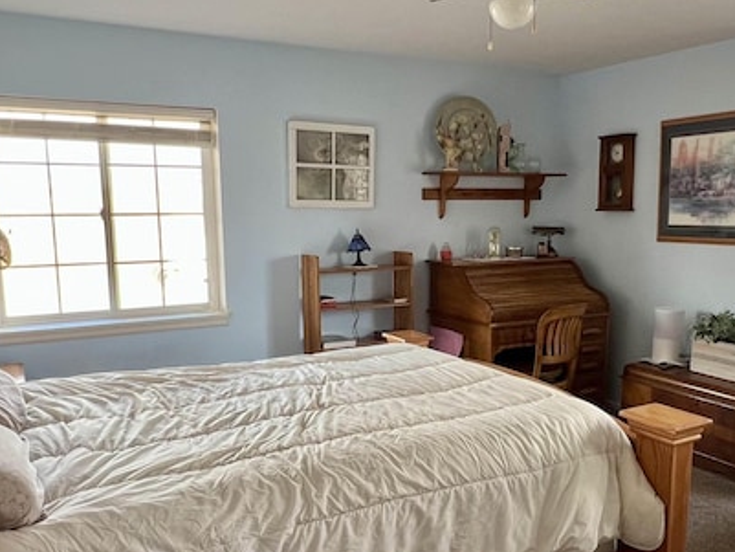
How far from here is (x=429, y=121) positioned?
4.62 metres

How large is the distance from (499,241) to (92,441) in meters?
3.48

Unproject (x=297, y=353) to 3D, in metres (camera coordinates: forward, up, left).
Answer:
(4.31, -0.49, 0.43)

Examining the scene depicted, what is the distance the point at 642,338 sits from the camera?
14.8 feet

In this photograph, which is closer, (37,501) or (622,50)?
(37,501)

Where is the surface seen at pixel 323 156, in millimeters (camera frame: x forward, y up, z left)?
(4300, 727, 260)

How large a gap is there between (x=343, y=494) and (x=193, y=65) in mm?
2958

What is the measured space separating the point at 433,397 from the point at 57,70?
264 centimetres

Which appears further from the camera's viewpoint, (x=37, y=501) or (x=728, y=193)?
(x=728, y=193)

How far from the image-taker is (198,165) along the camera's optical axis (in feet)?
13.5

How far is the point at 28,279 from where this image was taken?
3.80m

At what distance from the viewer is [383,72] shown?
14.5 feet

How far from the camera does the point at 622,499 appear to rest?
2012 mm

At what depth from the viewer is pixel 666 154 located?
4.23 m

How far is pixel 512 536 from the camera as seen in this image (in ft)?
5.91

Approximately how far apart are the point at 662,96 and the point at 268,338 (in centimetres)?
290

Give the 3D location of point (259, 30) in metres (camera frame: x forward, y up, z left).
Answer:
(3.80, 1.31, 0.57)

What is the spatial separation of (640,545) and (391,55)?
3.35 metres

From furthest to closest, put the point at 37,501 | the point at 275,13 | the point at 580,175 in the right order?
the point at 580,175 > the point at 275,13 > the point at 37,501

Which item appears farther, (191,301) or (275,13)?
(191,301)

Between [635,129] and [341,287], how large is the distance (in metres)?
2.20

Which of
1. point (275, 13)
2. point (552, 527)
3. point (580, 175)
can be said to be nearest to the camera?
point (552, 527)

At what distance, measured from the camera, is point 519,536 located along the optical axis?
5.96 ft
